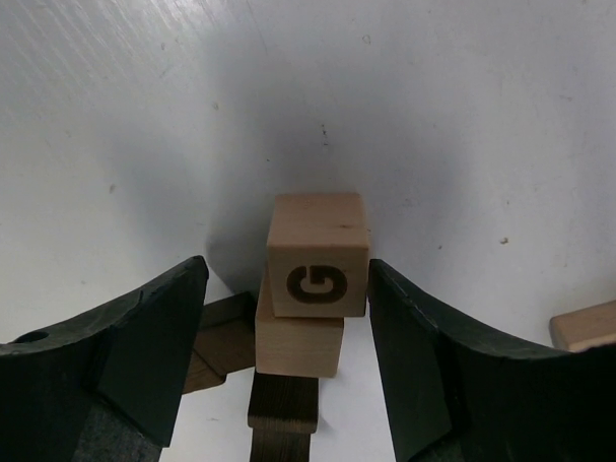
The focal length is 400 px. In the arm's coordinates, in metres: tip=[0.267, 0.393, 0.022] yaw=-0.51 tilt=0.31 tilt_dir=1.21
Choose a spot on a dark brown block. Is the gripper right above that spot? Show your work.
Dark brown block: at (283, 405)
Spot straight below the gripper: (285, 265)
Gap right in the image ≈ -0.001 m
Gap up in the image ≈ -0.065 m
Image right, in the arm's axes = (cos(yaw), sin(yaw)) = (cos(-0.51), sin(-0.51)) = (0.873, -0.488)
Image up, in the arm's axes = (-sin(yaw), cos(yaw)) = (0.488, 0.873)
Move = gap right · image right + gap up · image up = -0.001 · (0.873, -0.488) + (-0.065) · (0.488, 0.873) = (-0.033, -0.056) m
Goal = tip + move = (0.267, 0.393) + (-0.033, -0.056) = (0.234, 0.337) m
Distance to move = √((-0.033)² + (-0.056)²) = 0.065 m
Lined up (within 0.02 m)? 0.065 ≥ 0.02, so no
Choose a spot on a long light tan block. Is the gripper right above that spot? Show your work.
Long light tan block: at (317, 244)
Spot straight below the gripper: (285, 265)
Gap right in the image ≈ 0.012 m
Gap up in the image ≈ 0.027 m
Image right, in the arm's axes = (cos(yaw), sin(yaw)) = (cos(-0.51), sin(-0.51)) = (0.873, -0.488)
Image up, in the arm's axes = (-sin(yaw), cos(yaw)) = (0.488, 0.873)
Move = gap right · image right + gap up · image up = 0.012 · (0.873, -0.488) + 0.027 · (0.488, 0.873) = (0.024, 0.018) m
Goal = tip + move = (0.267, 0.393) + (0.024, 0.018) = (0.291, 0.411) m
Distance to move = √(0.024² + 0.018²) = 0.030 m
Lined up (within 0.02 m)? 0.030 ≥ 0.02, so no
